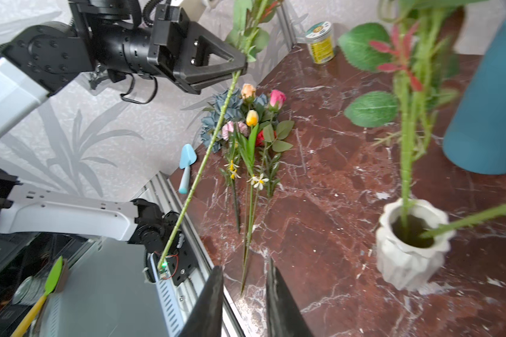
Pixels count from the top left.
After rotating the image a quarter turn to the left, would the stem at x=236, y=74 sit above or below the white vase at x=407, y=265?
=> Below.
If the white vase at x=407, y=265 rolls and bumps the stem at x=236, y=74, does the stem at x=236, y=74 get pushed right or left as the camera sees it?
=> Left.
